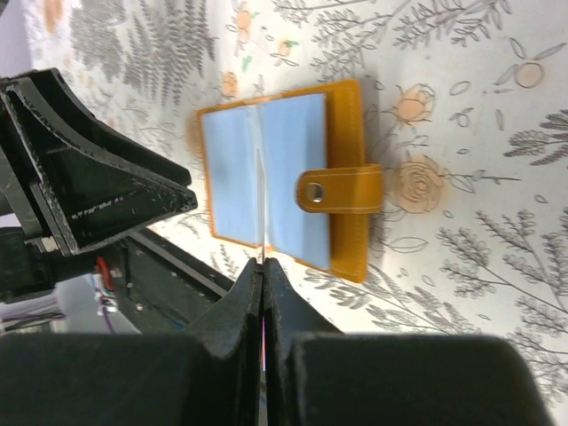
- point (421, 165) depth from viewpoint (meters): 0.19
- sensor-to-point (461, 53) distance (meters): 0.17
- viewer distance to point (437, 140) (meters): 0.18
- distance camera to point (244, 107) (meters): 0.25
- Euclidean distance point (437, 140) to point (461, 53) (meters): 0.04
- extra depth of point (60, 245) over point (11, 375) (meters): 0.19
